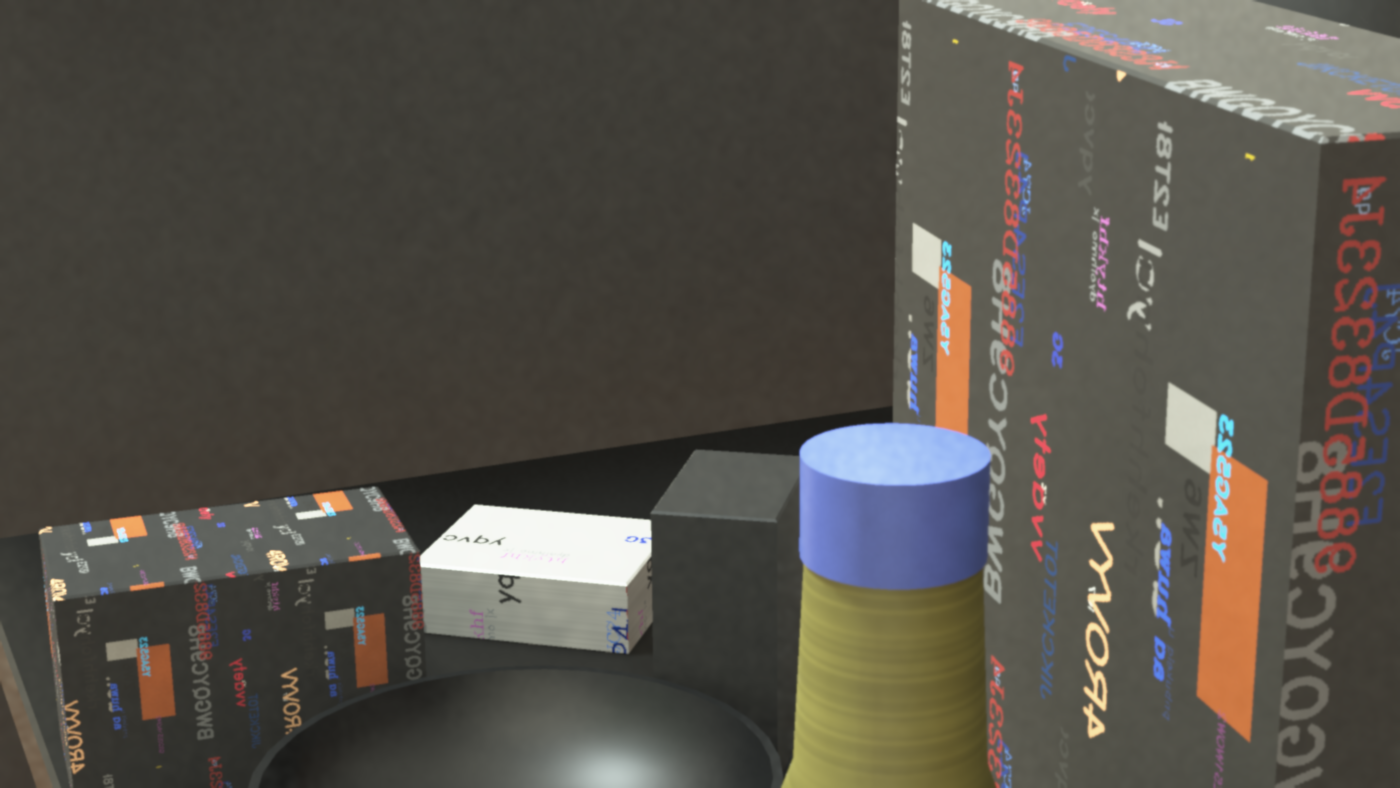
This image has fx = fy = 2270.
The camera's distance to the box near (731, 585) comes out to 72.8 cm.
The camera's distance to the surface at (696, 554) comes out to 72.8 cm.
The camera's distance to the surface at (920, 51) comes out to 48.6 cm.
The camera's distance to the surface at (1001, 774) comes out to 47.8 cm.
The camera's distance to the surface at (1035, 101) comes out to 42.9 cm.
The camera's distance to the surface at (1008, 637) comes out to 46.7 cm.
